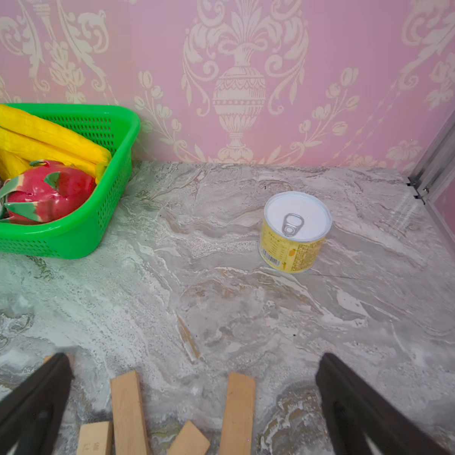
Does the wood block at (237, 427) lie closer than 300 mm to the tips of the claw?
yes
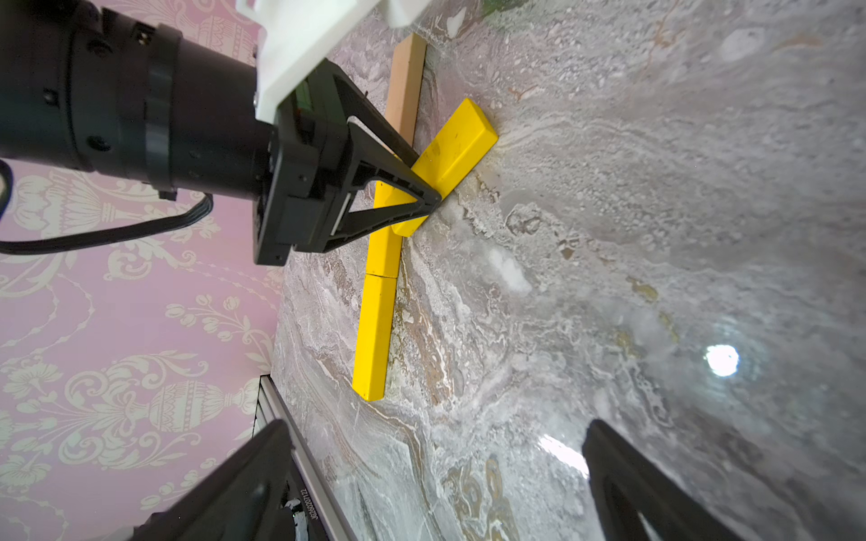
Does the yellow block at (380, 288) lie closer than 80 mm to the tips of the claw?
no
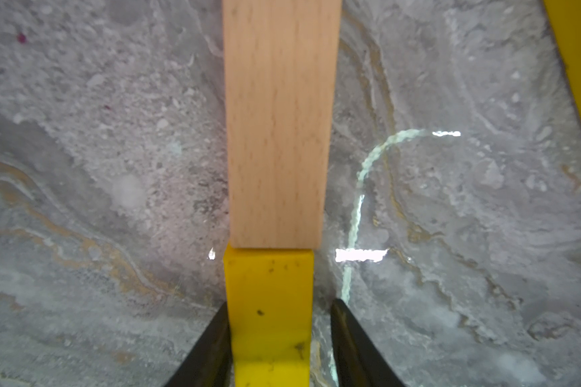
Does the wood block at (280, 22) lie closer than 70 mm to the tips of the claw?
no
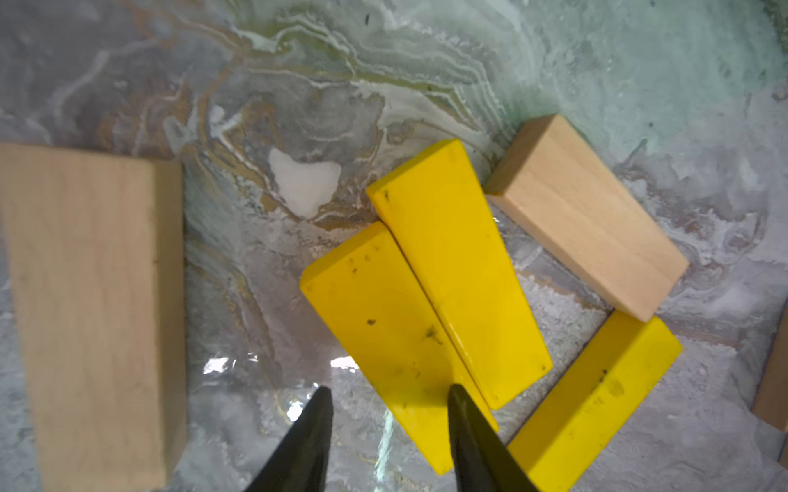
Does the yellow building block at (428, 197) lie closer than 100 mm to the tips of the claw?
yes
